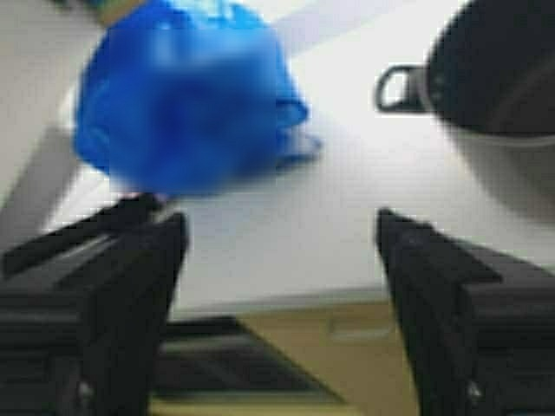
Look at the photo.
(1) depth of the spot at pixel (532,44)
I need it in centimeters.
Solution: Around 57.2 cm.
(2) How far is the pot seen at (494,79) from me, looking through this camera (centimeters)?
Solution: Around 59.6 cm.
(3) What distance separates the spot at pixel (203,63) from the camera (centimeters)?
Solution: Around 73.3 cm.
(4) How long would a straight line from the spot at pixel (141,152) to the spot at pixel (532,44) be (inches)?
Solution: Around 20.9 in.
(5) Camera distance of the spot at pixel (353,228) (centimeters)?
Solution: Around 65.6 cm.
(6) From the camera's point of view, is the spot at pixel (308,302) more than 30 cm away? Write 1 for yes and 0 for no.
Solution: 1
